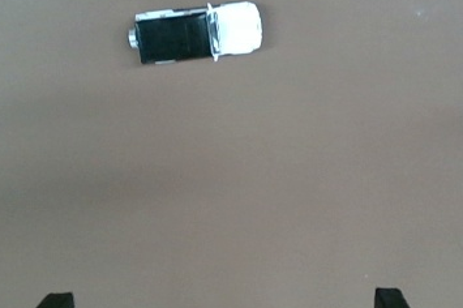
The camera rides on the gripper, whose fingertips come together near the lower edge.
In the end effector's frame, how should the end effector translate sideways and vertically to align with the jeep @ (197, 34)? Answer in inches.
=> left: 2.1 inches, up: 4.3 inches
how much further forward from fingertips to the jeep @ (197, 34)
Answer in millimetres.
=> 354 millimetres
